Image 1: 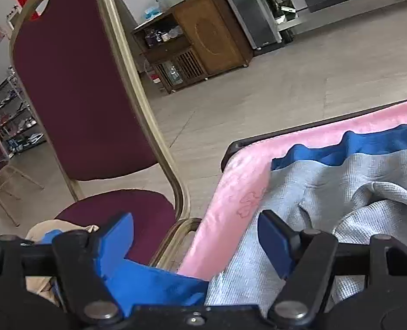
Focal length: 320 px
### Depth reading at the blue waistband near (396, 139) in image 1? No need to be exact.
45 centimeters from the camera.

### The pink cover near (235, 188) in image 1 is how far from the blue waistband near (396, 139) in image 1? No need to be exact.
Estimated: 29 centimeters.

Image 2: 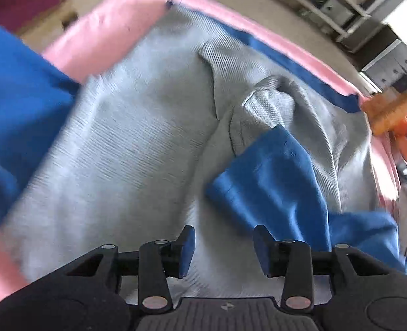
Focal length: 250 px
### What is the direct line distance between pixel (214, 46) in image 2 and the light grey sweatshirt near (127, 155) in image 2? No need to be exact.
Best guess: 22 centimeters.

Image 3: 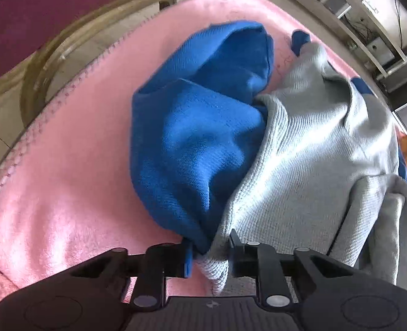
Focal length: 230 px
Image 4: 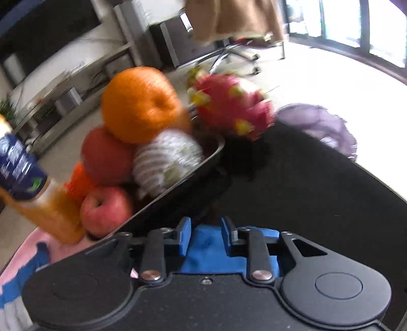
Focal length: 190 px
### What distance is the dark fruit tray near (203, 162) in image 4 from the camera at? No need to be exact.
About 24 centimeters from the camera.

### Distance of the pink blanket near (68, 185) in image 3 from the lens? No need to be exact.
It's about 14 centimeters away.

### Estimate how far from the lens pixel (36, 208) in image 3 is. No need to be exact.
Its depth is about 13 centimeters.

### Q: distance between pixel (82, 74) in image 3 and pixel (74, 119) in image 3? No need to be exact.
Approximately 5 centimeters.

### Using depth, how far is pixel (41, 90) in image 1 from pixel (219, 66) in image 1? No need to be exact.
Straight line: 182 centimeters.

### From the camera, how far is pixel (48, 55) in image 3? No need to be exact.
Around 15 centimeters.

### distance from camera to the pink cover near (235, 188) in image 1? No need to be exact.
I'd say 59 centimeters.

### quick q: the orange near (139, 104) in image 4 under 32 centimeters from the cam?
yep

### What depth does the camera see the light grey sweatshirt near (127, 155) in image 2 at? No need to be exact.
20 centimeters from the camera.

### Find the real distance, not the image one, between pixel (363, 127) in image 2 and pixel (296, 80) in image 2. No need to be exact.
~16 centimeters

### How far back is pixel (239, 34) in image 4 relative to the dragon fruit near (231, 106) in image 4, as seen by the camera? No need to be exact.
70 centimeters more distance.

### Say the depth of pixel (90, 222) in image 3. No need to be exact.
Pixel (90, 222) in image 3 sits about 14 centimeters away.

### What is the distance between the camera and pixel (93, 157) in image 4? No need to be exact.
The depth is 21 centimeters.

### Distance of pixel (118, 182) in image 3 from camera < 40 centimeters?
yep

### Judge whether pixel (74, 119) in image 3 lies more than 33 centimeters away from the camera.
nope

